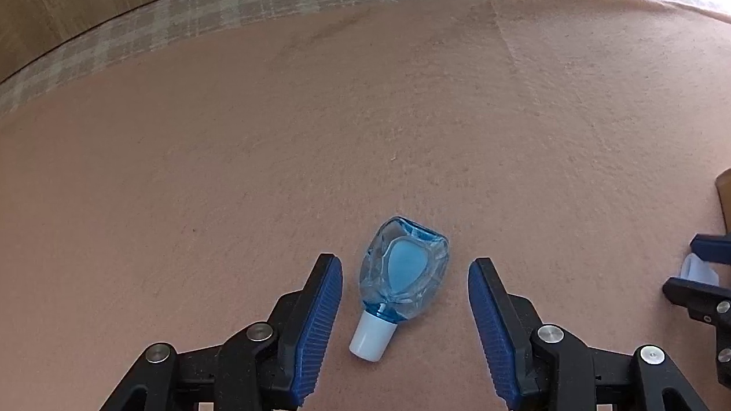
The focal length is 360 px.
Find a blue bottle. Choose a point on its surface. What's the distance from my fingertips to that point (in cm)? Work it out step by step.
Where the fingertips would meet: pixel (401, 256), depth ≈ 13.1 cm
Blue bottle: pixel (404, 262), depth ≈ 13.6 cm
Ahead = object depth − fingertip depth = 13.6 − 13.1 = 0.5 cm
Right of the fingertips ≈ 0.1 cm
Down from the fingertips ≈ 0.4 cm
Total distance = √(ahead² + right² + down²) = √(0.5² + 0.1² + 0.4²) = 0.6 cm
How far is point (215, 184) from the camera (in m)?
0.154
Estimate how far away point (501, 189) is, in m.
0.168
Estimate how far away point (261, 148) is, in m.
0.162
